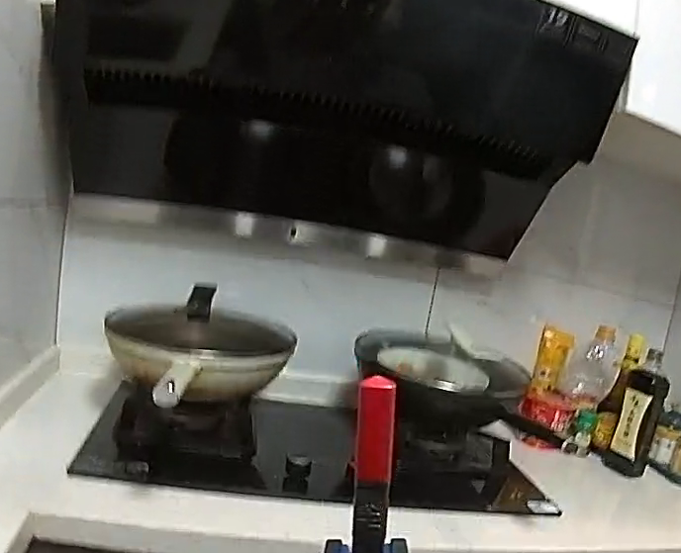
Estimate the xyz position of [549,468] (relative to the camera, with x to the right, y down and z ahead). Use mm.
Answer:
(411, 365, 1098)

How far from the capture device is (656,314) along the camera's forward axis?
4.661ft

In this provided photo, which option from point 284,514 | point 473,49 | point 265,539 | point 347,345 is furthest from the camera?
point 347,345

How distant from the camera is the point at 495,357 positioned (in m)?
1.143

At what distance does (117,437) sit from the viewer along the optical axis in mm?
876

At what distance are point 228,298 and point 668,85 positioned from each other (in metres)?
0.944

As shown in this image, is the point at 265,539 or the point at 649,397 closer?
the point at 265,539

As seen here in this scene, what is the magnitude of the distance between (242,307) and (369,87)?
1.807 ft

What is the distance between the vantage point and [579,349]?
138.1 cm

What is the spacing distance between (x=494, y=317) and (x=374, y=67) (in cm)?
67.6

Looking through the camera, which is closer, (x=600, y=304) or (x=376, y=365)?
(x=376, y=365)

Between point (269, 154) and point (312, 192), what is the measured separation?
111 millimetres

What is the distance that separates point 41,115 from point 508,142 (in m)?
0.775

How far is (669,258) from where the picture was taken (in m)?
1.410

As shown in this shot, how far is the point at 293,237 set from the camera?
1.203 meters

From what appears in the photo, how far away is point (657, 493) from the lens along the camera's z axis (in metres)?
1.049

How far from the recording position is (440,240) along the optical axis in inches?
48.06

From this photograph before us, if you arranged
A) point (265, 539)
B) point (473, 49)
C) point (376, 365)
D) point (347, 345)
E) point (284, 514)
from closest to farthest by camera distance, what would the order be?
1. point (265, 539)
2. point (284, 514)
3. point (473, 49)
4. point (376, 365)
5. point (347, 345)

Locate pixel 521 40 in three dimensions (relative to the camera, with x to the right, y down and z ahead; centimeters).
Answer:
(27.2, -37.9, 87.5)

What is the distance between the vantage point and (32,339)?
1040mm

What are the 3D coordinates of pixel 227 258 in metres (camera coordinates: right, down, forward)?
(-0.232, -0.040, 1.242)

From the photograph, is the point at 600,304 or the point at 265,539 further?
the point at 600,304

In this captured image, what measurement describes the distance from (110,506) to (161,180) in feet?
2.060
